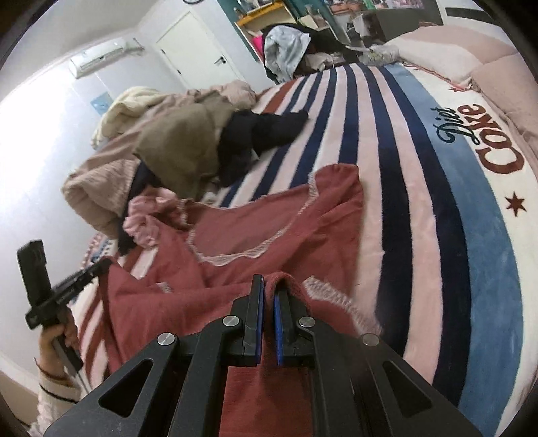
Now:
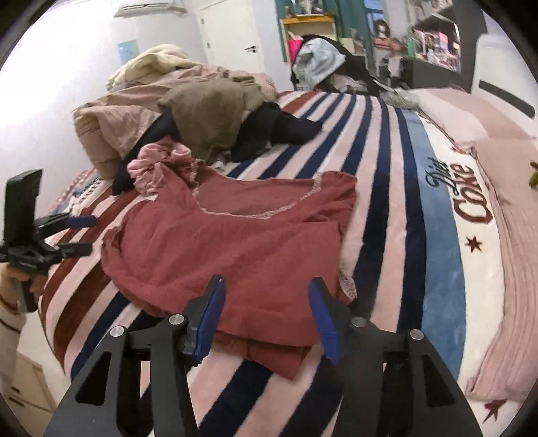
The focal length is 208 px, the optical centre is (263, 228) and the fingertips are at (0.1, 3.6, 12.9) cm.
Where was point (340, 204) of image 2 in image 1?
[345, 208]
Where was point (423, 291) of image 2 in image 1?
[470, 296]
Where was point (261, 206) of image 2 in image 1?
[256, 236]
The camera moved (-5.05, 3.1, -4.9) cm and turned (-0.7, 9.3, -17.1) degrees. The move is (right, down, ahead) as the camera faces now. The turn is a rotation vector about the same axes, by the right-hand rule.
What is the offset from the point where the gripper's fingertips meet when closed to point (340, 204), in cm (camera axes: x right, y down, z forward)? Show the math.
Same point in image 1: (345, 208)
Lens distortion: small
Without the rotation = (345, 208) rotated by (0.7, -9.3, 17.1) degrees = (311, 225)
Parallax in x = 311 − 340 = -29 px
Pixels from centre = 311 − 263 = 48 px
Depth = (focal length × move right − pixels from centre × move ahead) / parallax = (208 × (-5.05) − 48 × (-4.9)) / (-29) = (-1050.4 − (-235.2)) / (-29) = -815.2 / (-29) = 28.1 cm
Right of the camera ≈ 11.0 cm
Down from the camera ≈ -3.4 cm
Offset = (right, down, depth) − fingertips = (11.0, -3.4, 28.1) − (0.1, 3.6, 12.9) = (10.9, -7.0, 15.2) cm
Between the fingers? no
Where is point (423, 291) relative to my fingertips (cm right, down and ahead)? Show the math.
Same point in image 1: (470, 296)
Lens distortion: too large to triangulate
Depth by eye ≈ 17.6 cm
Right of the camera ≈ 18.3 cm
Down from the camera ≈ 7.2 cm
Offset = (right, down, depth) − fingertips = (18.3, 7.2, 17.6) − (0.1, 3.6, 12.9) = (18.2, 3.6, 4.7) cm
Between the fingers? no
